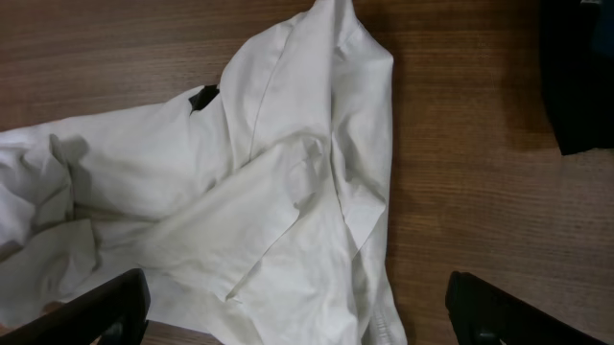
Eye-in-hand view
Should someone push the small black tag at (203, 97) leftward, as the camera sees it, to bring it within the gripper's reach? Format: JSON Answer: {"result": "no"}
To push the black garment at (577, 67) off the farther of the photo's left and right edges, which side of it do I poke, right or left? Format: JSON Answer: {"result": "right"}
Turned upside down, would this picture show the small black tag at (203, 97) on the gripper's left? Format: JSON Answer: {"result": "no"}
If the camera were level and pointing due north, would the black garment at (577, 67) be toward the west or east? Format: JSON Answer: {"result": "east"}
